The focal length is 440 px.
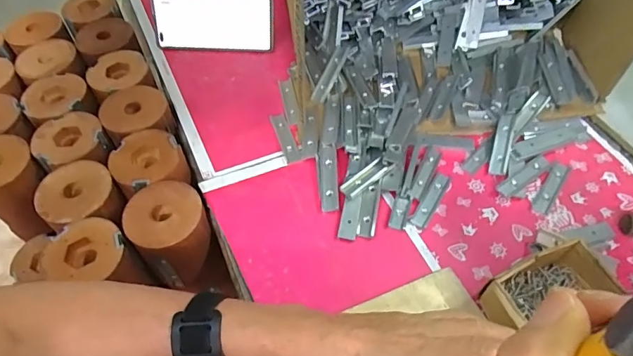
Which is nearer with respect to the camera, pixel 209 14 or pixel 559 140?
pixel 559 140

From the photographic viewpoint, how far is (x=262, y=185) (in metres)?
0.495

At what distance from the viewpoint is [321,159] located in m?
0.507

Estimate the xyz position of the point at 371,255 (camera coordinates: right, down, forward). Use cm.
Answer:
(5.5, 7.9, 44.6)

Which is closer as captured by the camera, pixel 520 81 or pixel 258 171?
pixel 258 171

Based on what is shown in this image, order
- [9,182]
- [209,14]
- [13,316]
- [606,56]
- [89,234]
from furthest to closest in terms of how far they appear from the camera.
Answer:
[209,14] → [606,56] → [9,182] → [89,234] → [13,316]

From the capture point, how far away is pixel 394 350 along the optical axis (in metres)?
0.283

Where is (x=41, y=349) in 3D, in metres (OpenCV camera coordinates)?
(-0.191, 0.119, 0.295)

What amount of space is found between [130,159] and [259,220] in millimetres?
162

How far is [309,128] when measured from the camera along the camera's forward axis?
536 millimetres

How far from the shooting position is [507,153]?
516 millimetres

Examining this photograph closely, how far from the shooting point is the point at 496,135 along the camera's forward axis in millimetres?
531

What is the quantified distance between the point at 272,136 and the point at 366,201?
0.477 feet

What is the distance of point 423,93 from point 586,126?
19.7 cm

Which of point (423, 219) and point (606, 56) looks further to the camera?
point (606, 56)

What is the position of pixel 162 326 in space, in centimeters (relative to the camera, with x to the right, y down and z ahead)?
(-10.9, 10.5, 30.4)

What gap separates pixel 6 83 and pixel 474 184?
592 millimetres

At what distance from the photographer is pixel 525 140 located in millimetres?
523

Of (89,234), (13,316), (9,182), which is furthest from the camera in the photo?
(9,182)

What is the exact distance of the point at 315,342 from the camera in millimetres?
294

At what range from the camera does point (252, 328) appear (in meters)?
0.302

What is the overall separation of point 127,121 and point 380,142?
29.3 centimetres

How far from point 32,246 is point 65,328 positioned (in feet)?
0.967
